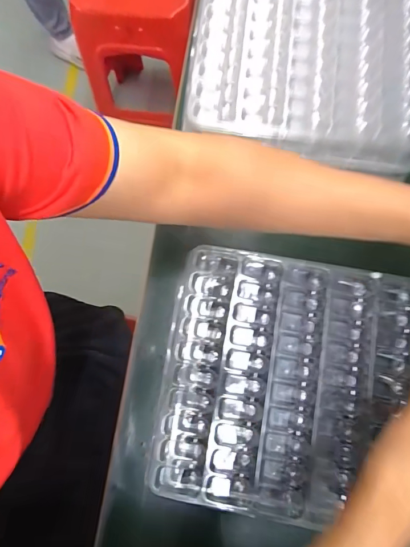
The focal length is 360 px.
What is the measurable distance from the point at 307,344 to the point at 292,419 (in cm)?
8.0

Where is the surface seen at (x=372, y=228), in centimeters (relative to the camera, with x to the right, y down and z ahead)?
(14.0, -3.4, 29.4)

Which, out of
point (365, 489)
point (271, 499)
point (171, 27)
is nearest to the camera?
point (365, 489)

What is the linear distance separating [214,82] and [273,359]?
0.301 metres

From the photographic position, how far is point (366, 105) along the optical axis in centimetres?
39.8

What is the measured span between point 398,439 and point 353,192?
0.183 m

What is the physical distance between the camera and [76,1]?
89.7 cm

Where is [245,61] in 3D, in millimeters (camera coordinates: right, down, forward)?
(45, -223, 396)

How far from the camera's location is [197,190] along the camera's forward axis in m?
0.301

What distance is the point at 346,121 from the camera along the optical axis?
385 millimetres

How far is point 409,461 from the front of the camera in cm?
21.9

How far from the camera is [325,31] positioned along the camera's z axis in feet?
1.400

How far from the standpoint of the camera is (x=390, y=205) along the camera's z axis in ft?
0.918

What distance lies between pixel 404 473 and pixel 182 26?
3.282 ft

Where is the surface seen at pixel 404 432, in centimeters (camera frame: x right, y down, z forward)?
(13.7, 11.1, 23.4)

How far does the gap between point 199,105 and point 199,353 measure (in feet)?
0.876

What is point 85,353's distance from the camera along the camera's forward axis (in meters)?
0.475

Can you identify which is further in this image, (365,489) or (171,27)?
(171,27)

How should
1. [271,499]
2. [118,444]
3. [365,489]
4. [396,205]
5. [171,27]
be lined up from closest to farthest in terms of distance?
[365,489] < [396,205] < [271,499] < [118,444] < [171,27]

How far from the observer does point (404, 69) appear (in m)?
0.405

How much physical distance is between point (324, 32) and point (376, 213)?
0.270 m

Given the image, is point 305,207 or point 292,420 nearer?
point 305,207
